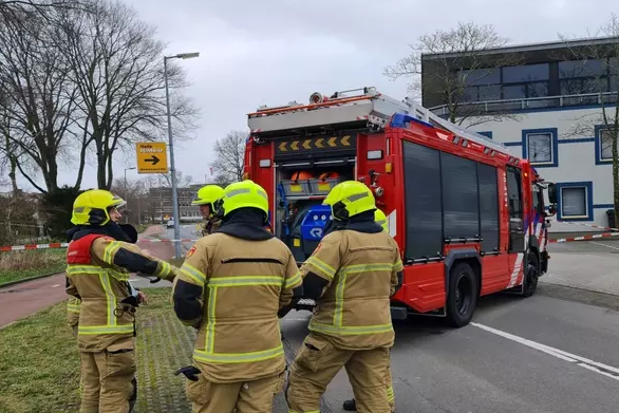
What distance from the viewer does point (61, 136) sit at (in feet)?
111

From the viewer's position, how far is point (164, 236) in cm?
5489

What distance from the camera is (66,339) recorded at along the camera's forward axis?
7265 millimetres

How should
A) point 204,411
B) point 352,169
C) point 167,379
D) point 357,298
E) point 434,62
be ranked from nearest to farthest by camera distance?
point 204,411
point 357,298
point 167,379
point 352,169
point 434,62

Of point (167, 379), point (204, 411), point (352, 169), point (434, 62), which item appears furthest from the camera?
point (434, 62)

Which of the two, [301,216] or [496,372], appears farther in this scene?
[301,216]

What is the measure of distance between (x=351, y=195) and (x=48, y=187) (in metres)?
34.0

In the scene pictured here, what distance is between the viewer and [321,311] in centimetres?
374

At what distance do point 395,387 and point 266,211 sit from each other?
113 inches

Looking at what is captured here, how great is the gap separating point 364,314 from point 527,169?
760cm

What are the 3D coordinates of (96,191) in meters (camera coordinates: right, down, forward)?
(-1.48, -0.10, 3.83)

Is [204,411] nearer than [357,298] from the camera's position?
Yes

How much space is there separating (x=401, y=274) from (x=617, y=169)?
25641mm

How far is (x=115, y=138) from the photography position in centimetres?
3580

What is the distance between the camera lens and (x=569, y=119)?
29784 mm

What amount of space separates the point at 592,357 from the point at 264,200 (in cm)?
495

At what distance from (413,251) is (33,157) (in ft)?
108

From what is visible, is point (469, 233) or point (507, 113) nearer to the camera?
point (469, 233)

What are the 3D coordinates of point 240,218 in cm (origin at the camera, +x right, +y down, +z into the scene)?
(-38, 7, 301)

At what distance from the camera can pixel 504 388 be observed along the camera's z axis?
5.10 meters

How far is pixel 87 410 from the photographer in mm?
3666

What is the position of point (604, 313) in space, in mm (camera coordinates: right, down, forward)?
(4931, 1781, 8877)

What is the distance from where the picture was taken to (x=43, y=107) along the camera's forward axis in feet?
105
